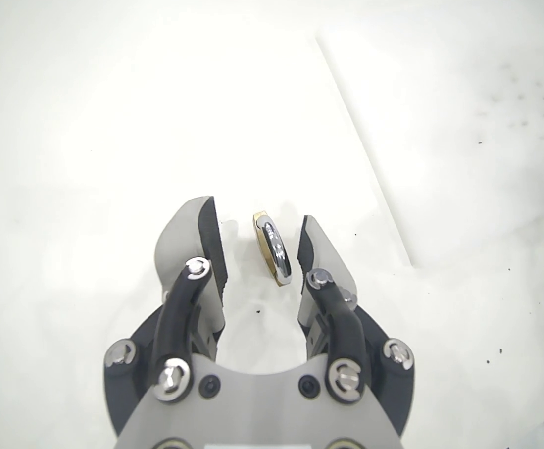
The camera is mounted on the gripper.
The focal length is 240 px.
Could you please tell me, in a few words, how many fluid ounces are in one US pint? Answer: 16 US fluid ounces
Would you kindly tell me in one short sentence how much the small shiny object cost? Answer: I'm sorry, but the photo doesn't show its price.
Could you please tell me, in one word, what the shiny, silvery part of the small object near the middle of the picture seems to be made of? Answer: Metal
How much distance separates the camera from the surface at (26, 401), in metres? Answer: I'd say 0.149 m.
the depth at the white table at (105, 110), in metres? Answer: 0.167 m from the camera.
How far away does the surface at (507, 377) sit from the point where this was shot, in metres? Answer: 0.178 m.
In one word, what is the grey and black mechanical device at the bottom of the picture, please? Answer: Gripper
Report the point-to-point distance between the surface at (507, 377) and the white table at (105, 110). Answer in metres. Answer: Looks like 0.380 m.
